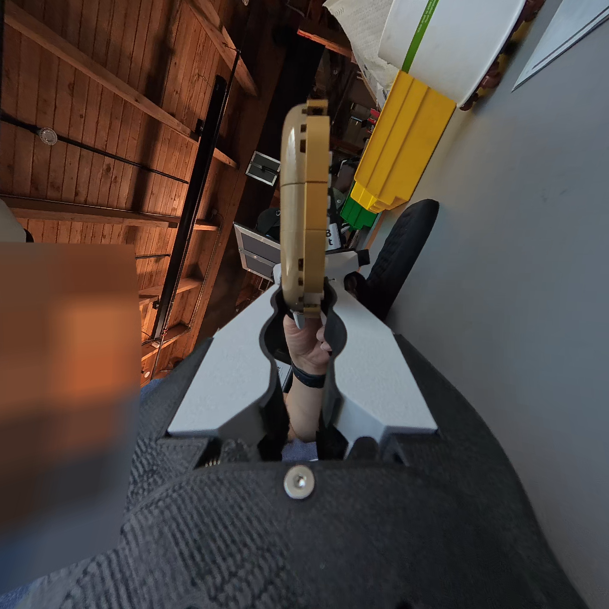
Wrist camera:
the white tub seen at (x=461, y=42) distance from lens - 24.4 centimetres
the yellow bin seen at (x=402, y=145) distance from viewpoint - 40.9 centimetres
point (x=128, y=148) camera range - 295.0 centimetres
